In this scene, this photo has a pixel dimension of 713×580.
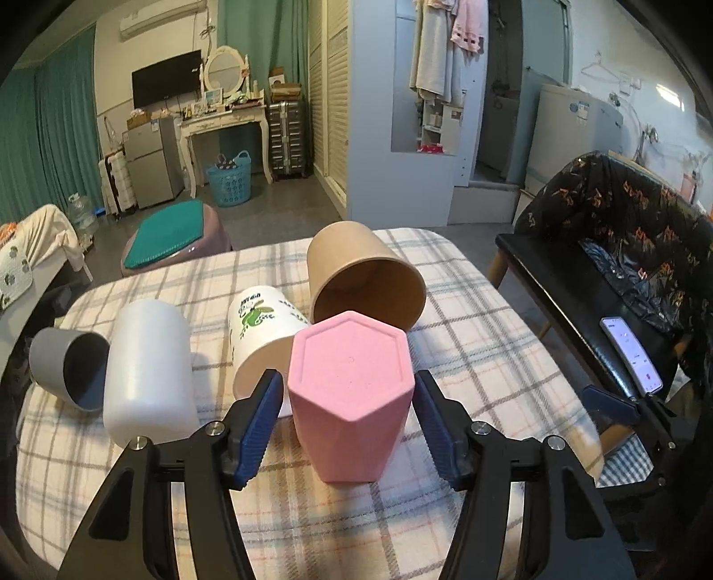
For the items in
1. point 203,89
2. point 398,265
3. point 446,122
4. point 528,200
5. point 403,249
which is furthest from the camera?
point 203,89

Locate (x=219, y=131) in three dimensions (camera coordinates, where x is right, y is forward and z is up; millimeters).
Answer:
(-1131, 1900, 1547)

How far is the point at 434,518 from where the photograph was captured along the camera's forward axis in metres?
0.123

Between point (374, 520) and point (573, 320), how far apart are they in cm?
42.6

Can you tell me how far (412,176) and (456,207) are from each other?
15.22 inches

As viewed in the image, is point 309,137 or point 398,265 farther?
point 309,137

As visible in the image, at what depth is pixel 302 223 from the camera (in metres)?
1.550

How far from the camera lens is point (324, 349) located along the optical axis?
107mm

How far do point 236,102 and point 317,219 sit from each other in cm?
136.2

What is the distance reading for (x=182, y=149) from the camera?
1736 millimetres

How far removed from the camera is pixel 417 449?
0.525ft

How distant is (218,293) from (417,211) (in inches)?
53.61

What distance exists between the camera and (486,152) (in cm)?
210.9

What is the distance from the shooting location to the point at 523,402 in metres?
0.178

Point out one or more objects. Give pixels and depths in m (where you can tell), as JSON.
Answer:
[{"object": "plaid tablecloth", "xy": [468, 321], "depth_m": 0.246}, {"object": "brown paper cup", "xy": [363, 279], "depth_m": 0.268}, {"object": "white tumbler", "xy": [147, 366], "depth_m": 0.132}, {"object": "pink hexagonal cup", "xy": [352, 393], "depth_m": 0.093}, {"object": "white printed cup", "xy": [263, 330], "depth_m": 0.152}, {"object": "grey cup", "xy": [67, 368]}]

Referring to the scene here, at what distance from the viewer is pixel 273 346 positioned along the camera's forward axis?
0.141 meters

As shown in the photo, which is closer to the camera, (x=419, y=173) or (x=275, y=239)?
(x=419, y=173)

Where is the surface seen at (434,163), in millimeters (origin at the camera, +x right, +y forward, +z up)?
(455, 1232, 729)
